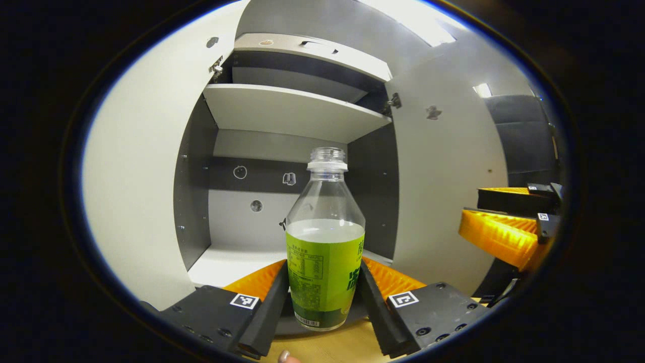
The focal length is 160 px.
[request] camera to the open cabinet at (297, 116) distance pls
(in m) Return JSON.
[reply] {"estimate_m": 0.411}
[request] Which is further into the scene, the bottle at (326, 242) or the spot at (407, 253)? Return JSON.
[reply] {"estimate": "spot at (407, 253)"}
[request] Depth-wise, the spot at (222, 171) or the spot at (217, 253): which comes first? Return JSON.
[reply] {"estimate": "spot at (217, 253)"}
[request] From the camera's viewpoint, is the spot at (225, 191) closer in than the spot at (313, 201)? Return JSON.
[reply] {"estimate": false}
[request] Estimate the distance between the camera and the spot at (270, 221). (in m) Return JSON.
[reply] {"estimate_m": 0.499}
[request] Quick one: depth of the spot at (347, 195) (m)? Return JSON.
[reply] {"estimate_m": 0.118}
[request] How long would a straight line from the bottle at (326, 242) to the spot at (225, 191) be (m)? Return JSON.
[reply] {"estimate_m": 0.472}
